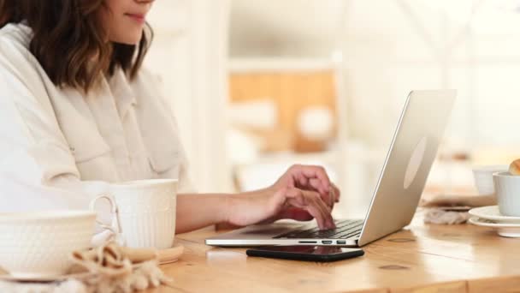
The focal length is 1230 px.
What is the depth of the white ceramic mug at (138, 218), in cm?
153.3
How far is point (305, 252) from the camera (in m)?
1.538
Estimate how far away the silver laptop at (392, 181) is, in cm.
169.3
